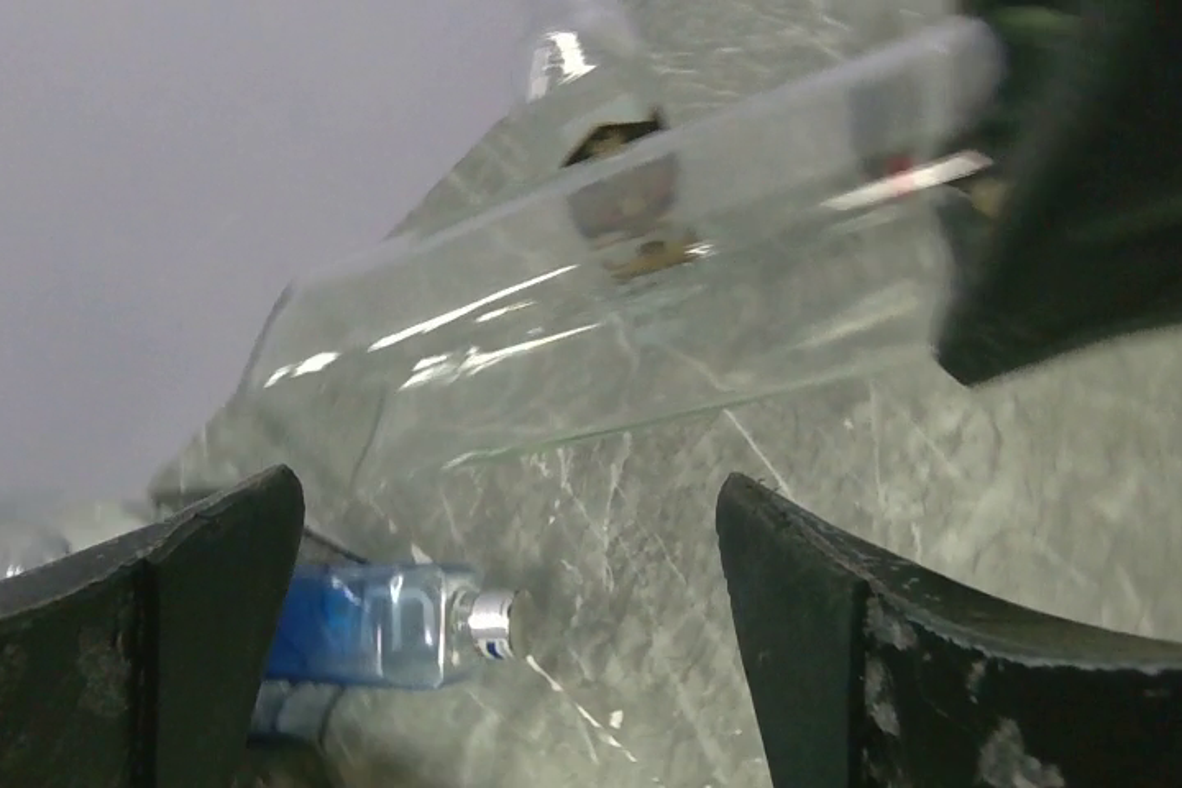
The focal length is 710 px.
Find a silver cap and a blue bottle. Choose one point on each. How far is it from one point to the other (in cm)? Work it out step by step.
Silver cap: at (496, 608), depth: about 34.5 cm
Blue bottle: at (401, 627), depth: about 35.9 cm
Difference across the image: about 5.1 cm
Depth difference = 35.9 - 34.5 = 1.4 cm
Straight-line distance = sqrt(difference across the image^2 + depth difference^2) = sqrt(5.1^2 + 1.4^2) = 5.3 cm
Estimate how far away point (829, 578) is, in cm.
9.3
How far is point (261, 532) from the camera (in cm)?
12.6
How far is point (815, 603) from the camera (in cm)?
9.8
